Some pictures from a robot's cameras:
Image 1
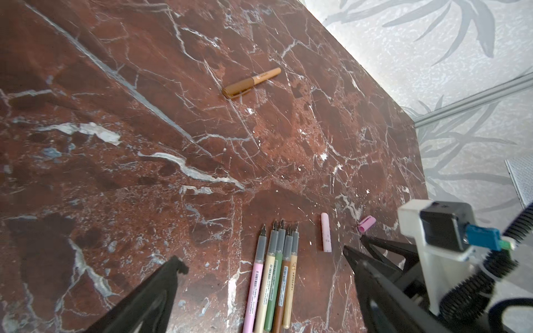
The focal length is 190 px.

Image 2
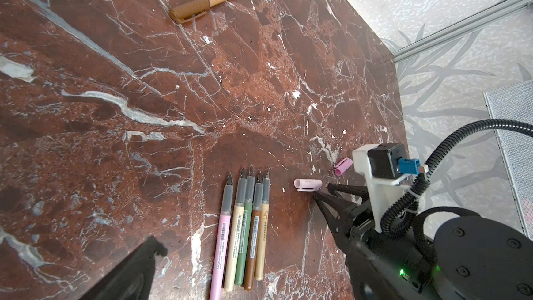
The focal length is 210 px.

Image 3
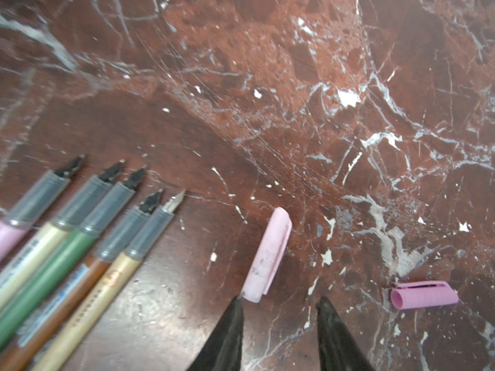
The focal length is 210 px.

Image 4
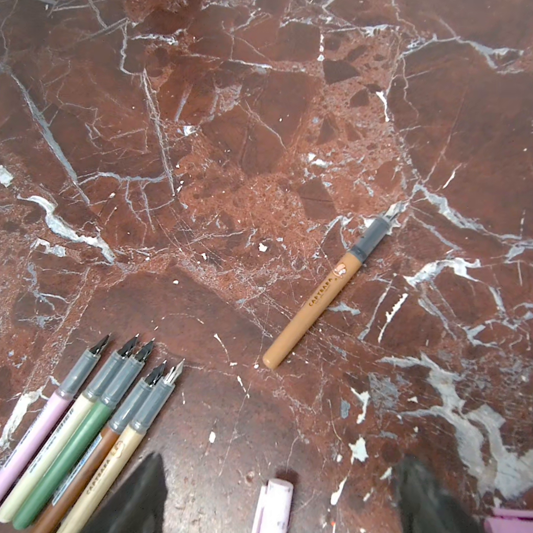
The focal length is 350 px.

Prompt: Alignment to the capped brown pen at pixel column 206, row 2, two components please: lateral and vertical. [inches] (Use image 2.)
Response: left 2.1 inches; up 4.4 inches

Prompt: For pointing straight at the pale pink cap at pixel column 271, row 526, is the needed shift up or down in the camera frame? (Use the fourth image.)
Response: down

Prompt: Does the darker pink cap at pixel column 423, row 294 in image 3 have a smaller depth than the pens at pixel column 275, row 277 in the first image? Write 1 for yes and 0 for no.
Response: 1

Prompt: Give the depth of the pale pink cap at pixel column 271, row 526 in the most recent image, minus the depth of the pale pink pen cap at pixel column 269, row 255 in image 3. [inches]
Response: 1.3 inches

